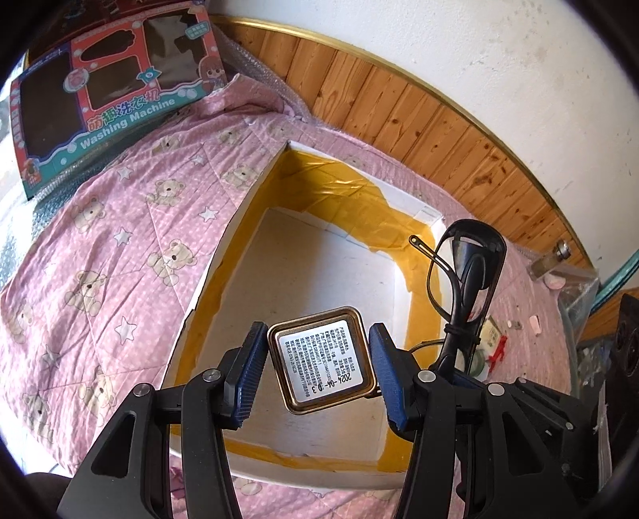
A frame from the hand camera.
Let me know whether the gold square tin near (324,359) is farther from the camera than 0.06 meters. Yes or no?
Yes.
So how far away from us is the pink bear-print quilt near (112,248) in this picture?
0.235 meters.
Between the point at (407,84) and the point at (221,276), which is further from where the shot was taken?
The point at (407,84).
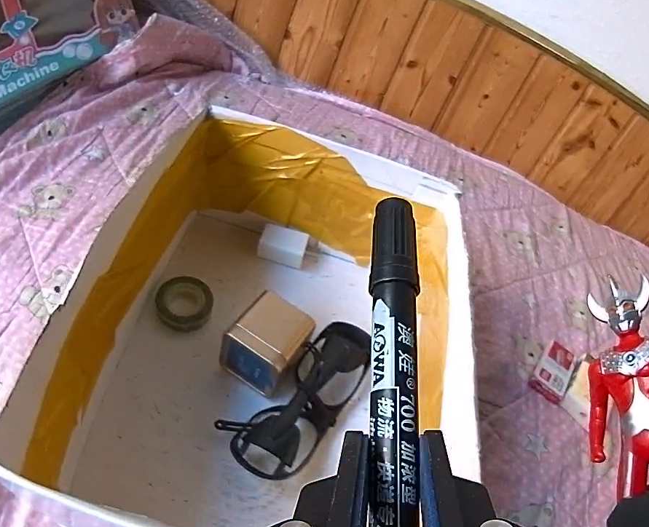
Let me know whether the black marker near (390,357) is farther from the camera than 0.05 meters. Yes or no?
Yes.
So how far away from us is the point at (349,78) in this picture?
0.672 meters.
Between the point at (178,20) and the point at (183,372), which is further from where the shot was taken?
The point at (178,20).
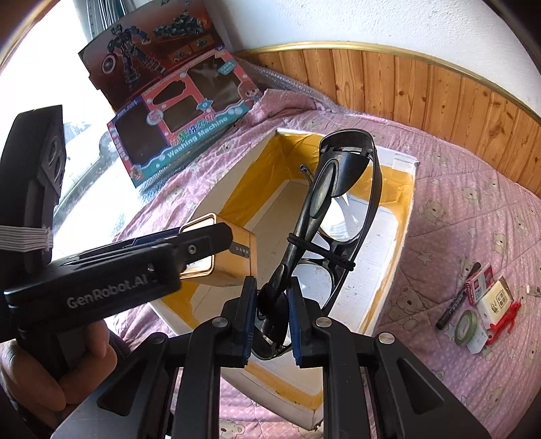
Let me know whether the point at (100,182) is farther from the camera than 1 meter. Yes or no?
Yes.
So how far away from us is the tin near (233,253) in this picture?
0.150 meters.
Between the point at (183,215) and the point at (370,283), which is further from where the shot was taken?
The point at (183,215).
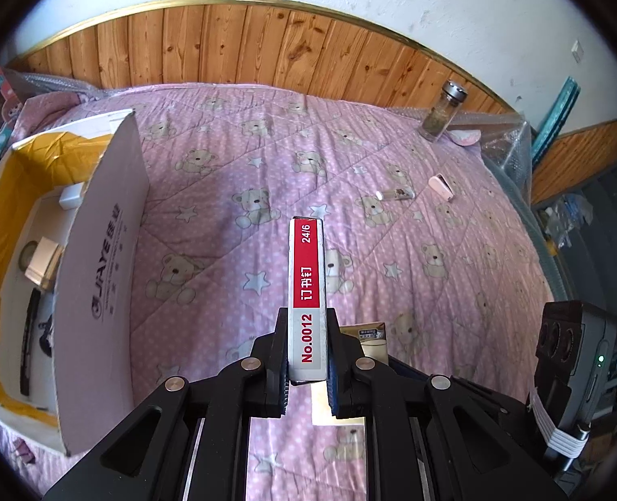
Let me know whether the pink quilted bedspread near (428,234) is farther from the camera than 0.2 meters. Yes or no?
Yes.
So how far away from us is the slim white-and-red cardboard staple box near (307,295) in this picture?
0.096 meters.
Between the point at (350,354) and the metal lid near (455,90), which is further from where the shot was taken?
The metal lid near (455,90).
